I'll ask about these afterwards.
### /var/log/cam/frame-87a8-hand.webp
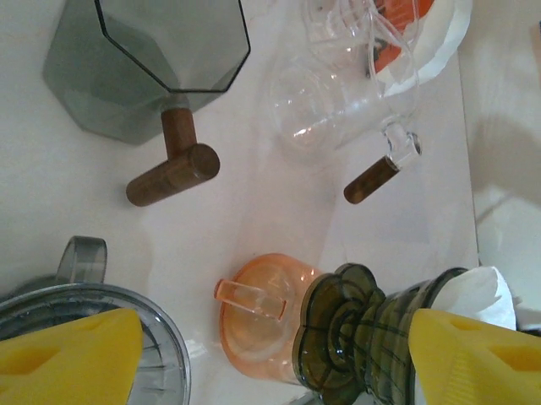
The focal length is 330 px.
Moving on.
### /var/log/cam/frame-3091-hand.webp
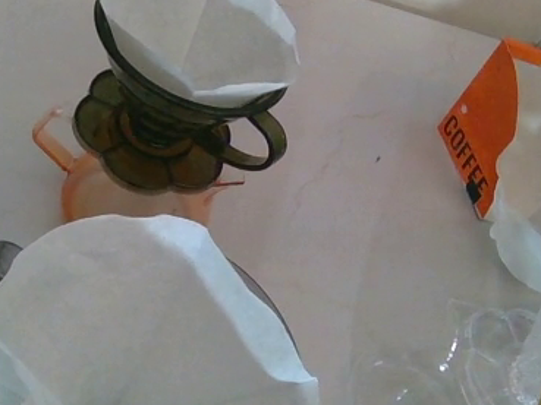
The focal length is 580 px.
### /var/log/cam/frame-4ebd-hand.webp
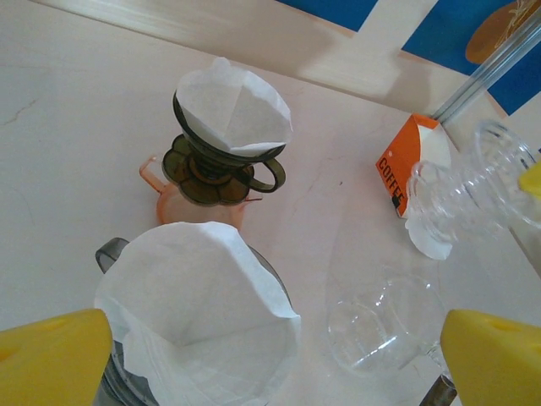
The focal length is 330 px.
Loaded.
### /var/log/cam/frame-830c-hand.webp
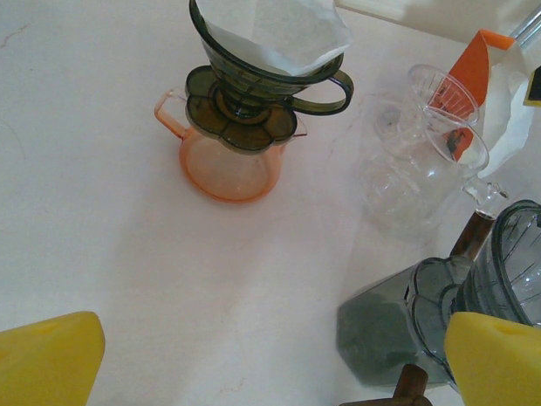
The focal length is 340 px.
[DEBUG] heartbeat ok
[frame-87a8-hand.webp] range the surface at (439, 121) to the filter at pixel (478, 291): 19.6 inches
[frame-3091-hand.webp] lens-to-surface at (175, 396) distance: 8.1 inches
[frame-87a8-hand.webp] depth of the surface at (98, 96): 6.9 inches
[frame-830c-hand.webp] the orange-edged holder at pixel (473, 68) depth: 18.4 inches
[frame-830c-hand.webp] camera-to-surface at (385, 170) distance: 17.4 inches
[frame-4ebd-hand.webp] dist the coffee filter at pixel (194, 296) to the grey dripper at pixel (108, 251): 2.3 inches
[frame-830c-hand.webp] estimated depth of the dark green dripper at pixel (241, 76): 8.4 inches
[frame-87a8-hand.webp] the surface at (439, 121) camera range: 23.0 inches
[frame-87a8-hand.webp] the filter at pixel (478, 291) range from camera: 6.5 inches
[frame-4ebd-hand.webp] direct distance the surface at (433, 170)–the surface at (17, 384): 21.4 inches
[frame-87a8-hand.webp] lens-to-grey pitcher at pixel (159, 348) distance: 6.4 inches
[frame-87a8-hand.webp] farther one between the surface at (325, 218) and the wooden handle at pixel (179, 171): the surface at (325, 218)
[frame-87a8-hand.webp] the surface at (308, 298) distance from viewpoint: 8.3 inches
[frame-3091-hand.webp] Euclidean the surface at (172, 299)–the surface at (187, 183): 5.4 inches
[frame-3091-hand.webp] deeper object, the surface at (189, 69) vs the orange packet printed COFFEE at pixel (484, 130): the orange packet printed COFFEE at pixel (484, 130)
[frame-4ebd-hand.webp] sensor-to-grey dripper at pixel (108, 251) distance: 7.1 inches
